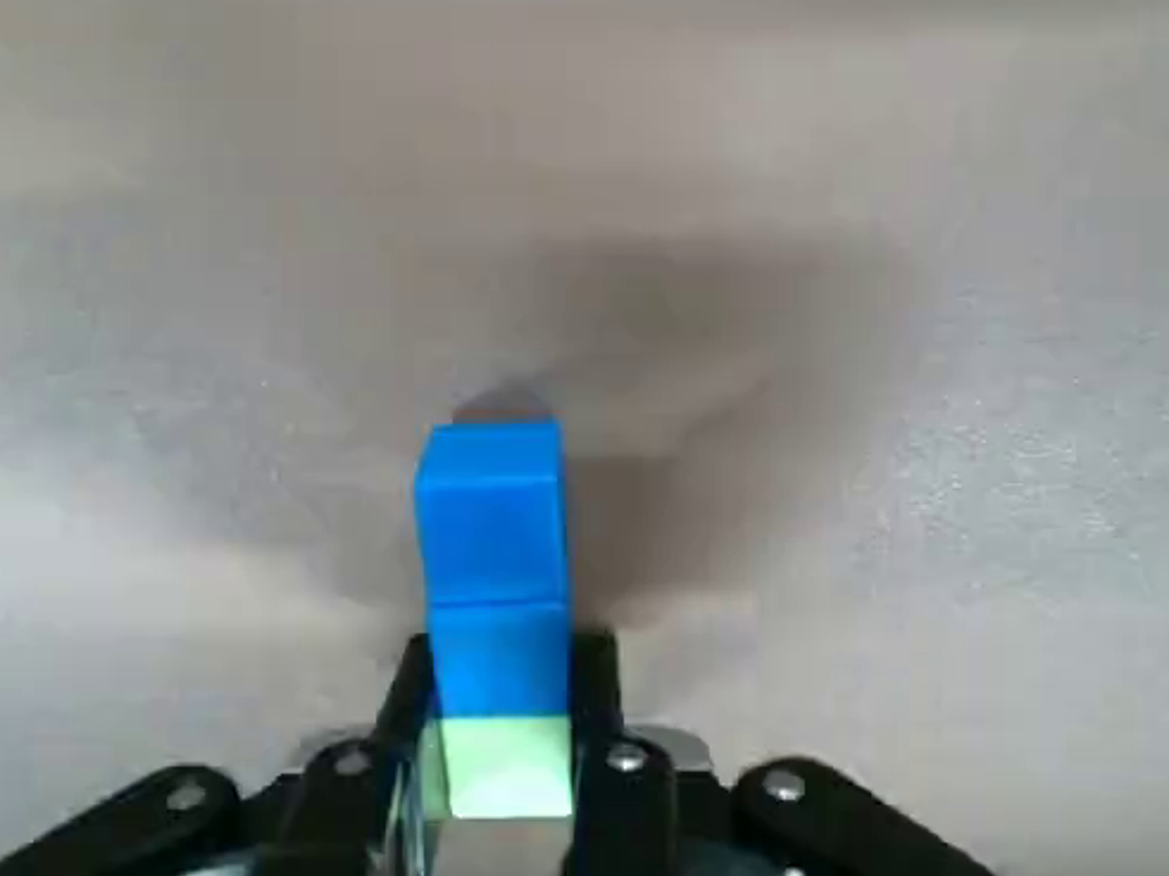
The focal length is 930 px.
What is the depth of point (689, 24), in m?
0.12
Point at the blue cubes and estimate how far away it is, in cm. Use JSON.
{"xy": [496, 541], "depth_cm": 12.2}
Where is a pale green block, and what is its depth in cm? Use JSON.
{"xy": [510, 765], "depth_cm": 13.2}
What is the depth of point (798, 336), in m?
0.13
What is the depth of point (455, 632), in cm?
12.6
